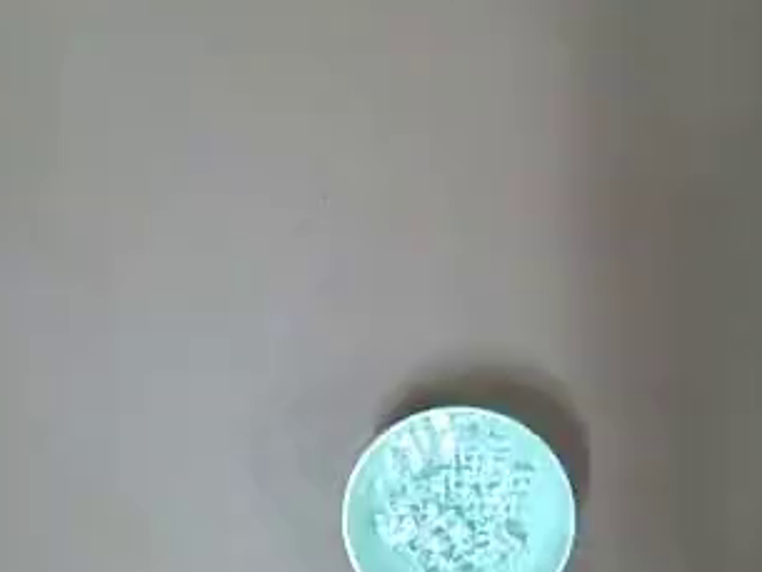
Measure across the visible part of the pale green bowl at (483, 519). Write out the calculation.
True span: about 13.8 cm
Edges: (343, 519), (575, 519)
Span in pixels = 575 - 343 = 232 px
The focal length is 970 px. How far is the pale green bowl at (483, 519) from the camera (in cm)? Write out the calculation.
Depth = focal length * true span / span in pixels = 970 * 13.8 / 232 = 57.7 cm
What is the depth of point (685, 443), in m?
0.615
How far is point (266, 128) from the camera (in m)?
0.586
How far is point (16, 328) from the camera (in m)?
0.601
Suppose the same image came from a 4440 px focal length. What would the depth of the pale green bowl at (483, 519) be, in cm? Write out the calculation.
Depth = focal length * true span / span in pixels = 4440 * 13.8 / 232 = 264.1 cm
